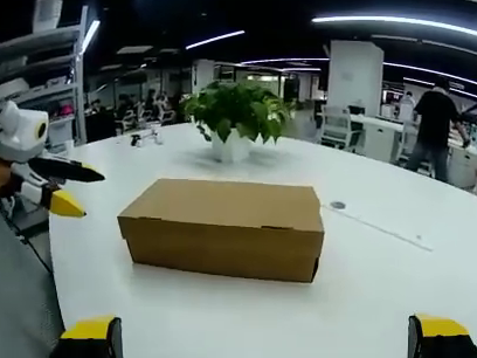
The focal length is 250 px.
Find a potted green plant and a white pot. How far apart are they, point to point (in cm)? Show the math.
Potted green plant: at (233, 114), depth: about 74.2 cm
White pot: at (233, 151), depth: about 84.1 cm
Offset across the image: about 10.2 cm
Depth offset = 84.1 - 74.2 = 9.9 cm
Total distance = sqrt(offset across the image^2 + depth offset^2) = sqrt(10.2^2 + 9.9^2) = 14.2 cm
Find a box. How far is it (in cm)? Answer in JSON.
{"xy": [254, 231], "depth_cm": 31.2}
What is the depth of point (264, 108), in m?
0.74
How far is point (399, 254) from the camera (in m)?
0.41
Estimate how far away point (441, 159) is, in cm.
216.9
